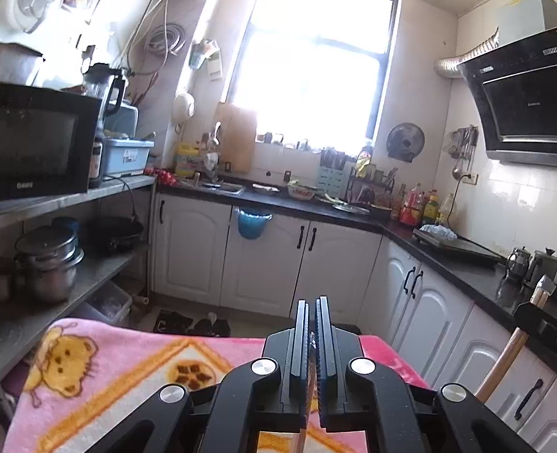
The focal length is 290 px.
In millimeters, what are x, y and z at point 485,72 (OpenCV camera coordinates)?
(1004, -797, 1029)

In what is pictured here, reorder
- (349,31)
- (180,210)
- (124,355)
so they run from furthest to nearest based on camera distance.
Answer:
(349,31), (180,210), (124,355)

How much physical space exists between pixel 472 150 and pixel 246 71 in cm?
167.7

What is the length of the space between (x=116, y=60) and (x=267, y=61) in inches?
44.04

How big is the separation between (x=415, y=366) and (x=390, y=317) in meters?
0.331

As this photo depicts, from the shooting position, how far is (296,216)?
1488mm

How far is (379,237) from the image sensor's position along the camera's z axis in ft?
5.000

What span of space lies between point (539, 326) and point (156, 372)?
1.796 ft

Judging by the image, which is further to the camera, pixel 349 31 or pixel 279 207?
pixel 349 31

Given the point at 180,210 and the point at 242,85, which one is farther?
the point at 242,85

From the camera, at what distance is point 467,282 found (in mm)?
761

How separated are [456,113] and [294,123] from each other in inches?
48.44

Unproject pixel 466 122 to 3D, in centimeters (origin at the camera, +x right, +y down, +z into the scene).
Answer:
(129.8, -76.3, 165.2)

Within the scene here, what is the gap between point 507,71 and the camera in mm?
880

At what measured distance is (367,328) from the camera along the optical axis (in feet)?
4.848

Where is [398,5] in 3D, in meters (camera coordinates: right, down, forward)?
(0.933, -1.865, 1.754)

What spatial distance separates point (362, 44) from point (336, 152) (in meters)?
0.960

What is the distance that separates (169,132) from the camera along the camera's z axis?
1673 mm

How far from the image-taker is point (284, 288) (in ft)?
5.189

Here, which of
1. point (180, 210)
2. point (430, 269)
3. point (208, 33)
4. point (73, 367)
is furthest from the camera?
point (208, 33)

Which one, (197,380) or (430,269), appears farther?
(430,269)

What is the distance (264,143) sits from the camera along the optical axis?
1.981 metres

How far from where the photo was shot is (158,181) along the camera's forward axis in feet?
4.607
